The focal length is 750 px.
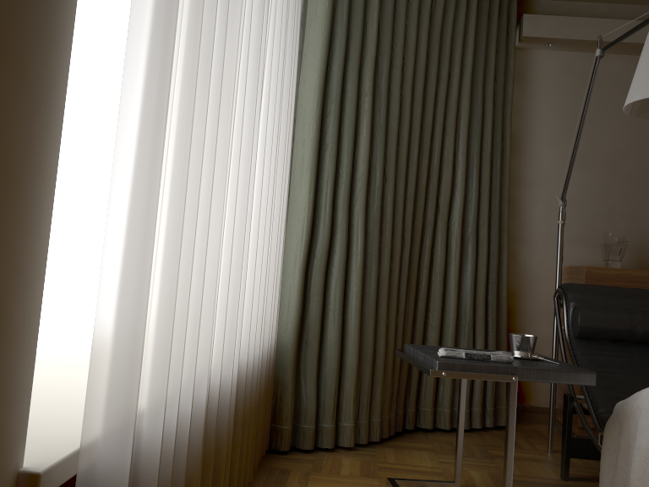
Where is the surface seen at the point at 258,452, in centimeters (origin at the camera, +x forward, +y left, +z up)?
(273, 24, -75)

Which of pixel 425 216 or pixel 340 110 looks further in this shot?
pixel 425 216

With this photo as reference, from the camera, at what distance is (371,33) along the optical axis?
3.36 meters

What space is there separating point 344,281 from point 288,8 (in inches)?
47.7

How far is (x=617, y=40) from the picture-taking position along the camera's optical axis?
3.12 meters

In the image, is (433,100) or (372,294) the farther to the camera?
(433,100)

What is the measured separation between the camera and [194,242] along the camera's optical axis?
4.64ft

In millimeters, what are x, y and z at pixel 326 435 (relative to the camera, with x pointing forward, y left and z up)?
(3230, -9, -809)

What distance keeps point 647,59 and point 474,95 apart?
1529 millimetres

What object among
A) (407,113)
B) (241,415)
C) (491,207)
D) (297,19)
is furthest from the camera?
(491,207)

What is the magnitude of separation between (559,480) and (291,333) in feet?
4.05

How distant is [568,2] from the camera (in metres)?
4.38

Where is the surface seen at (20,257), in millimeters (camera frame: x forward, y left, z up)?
(950, 387, -17)

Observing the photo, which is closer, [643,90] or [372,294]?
[643,90]

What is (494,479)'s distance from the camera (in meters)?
3.03

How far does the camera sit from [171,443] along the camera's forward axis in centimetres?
139

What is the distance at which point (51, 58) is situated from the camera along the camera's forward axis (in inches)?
38.6

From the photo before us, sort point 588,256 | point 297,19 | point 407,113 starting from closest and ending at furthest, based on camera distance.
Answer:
point 297,19
point 407,113
point 588,256

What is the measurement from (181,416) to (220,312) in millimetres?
406

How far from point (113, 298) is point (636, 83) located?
2058 millimetres

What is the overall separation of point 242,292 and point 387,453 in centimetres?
155

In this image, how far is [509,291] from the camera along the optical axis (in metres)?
4.34

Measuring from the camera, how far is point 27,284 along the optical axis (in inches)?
38.5
